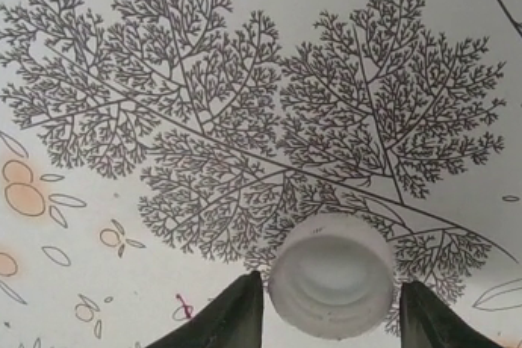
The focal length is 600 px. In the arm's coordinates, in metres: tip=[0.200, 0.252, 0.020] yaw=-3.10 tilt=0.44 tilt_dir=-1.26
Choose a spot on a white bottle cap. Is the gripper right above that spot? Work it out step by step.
White bottle cap: at (332, 273)
Going straight down, the gripper lands at: (330, 290)
Gap right in the picture ~ 0.001 m
Gap up in the picture ~ 0.006 m
Picture right, in the arm's axes = (cos(yaw), sin(yaw)) = (cos(-3.10), sin(-3.10)) = (-0.999, -0.042)
Picture up, in the arm's axes = (-sin(yaw), cos(yaw)) = (0.042, -0.999)
Move = gap right * picture right + gap up * picture up = 0.001 * (-0.999, -0.042) + 0.006 * (0.042, -0.999) = (-0.001, -0.006) m
Goal = tip + move = (0.200, 0.252) + (-0.001, -0.006) = (0.199, 0.246) m
Length of the move = sqrt((-0.001)**2 + (-0.006)**2) = 0.006 m
Lined up (within 0.02 m)? 0.006 < 0.02, so yes
